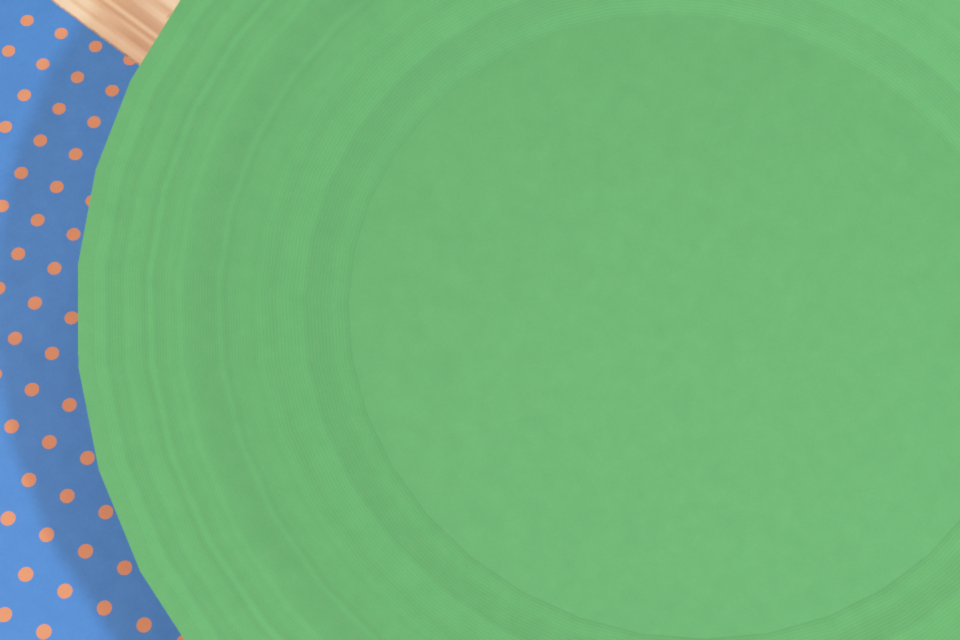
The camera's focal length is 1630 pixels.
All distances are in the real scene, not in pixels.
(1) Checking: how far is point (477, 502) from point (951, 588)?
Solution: roughly 0.090 m
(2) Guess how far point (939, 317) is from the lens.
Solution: roughly 0.326 m
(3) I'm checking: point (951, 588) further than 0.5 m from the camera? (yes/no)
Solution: no
